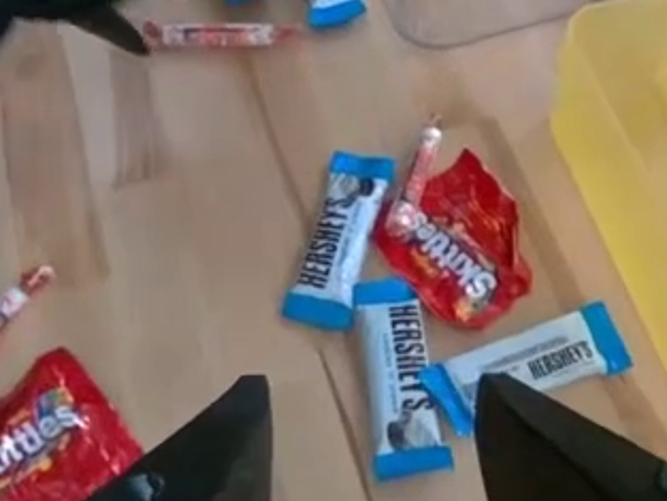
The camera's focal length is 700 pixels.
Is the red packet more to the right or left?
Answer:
Right
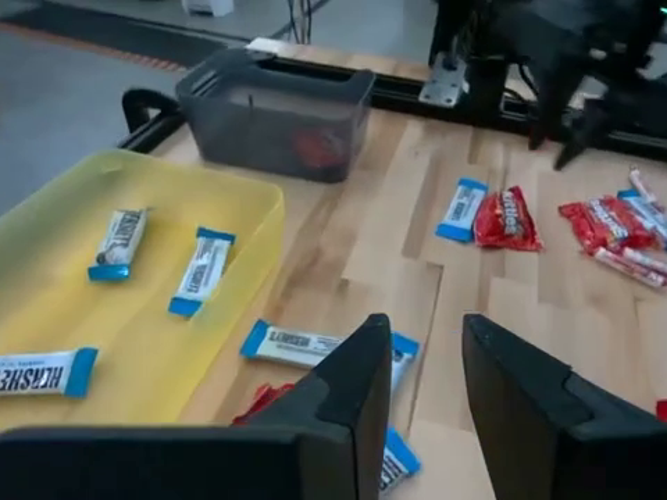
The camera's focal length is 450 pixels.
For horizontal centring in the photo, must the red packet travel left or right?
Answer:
Left
